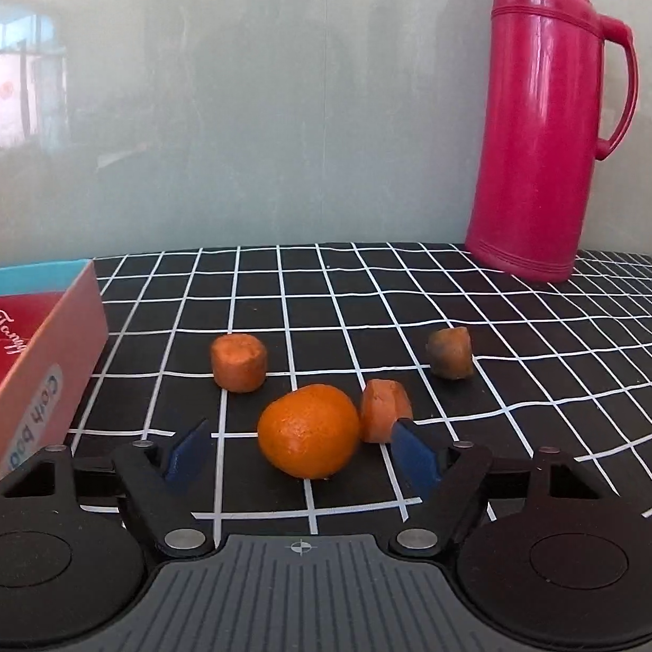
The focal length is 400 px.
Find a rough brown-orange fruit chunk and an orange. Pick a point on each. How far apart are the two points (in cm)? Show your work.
Rough brown-orange fruit chunk: pixel (385, 402), depth ≈ 17.1 cm
Orange: pixel (308, 431), depth ≈ 14.7 cm
Offset in the image plane ≈ 3.5 cm
Depth offset = 17.1 - 14.7 = 2.4 cm
Distance = √(offset in the image plane² + depth offset²) = √(3.5² + 2.4²) = 4.2 cm
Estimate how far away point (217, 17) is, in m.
0.30
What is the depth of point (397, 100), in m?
0.37
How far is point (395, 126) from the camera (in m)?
0.38
